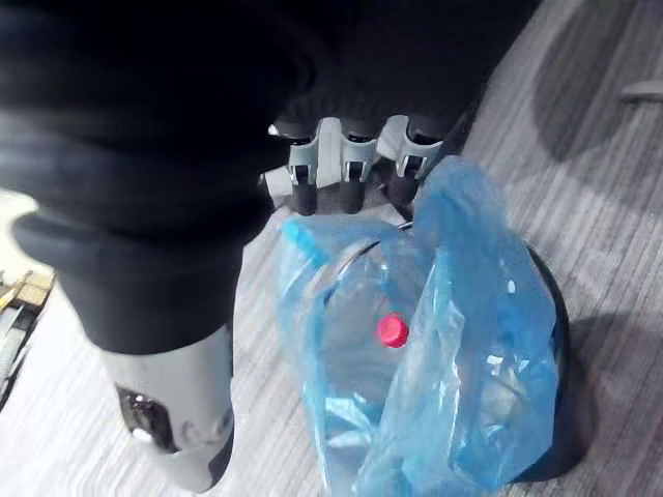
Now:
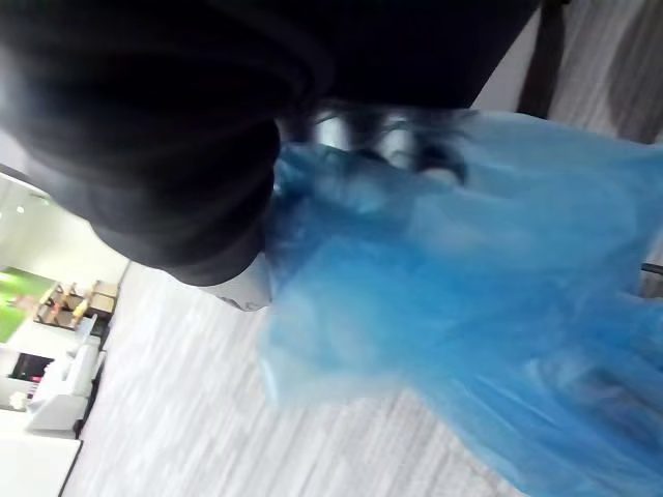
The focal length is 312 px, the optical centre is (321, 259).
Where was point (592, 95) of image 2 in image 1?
[512, 102]
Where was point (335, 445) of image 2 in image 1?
hidden
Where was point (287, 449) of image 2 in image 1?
hidden
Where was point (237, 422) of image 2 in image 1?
hidden
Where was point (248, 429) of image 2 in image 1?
hidden
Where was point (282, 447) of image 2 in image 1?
hidden
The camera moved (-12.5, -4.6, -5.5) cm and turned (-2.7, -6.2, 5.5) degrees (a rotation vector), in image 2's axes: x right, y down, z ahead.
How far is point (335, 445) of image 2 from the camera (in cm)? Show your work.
Same point in image 1: hidden, so can't triangulate
Estimated depth ≈ 75.2 cm
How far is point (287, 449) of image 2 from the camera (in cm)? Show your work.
Same point in image 1: hidden, so can't triangulate
Estimated depth ≈ 87.6 cm
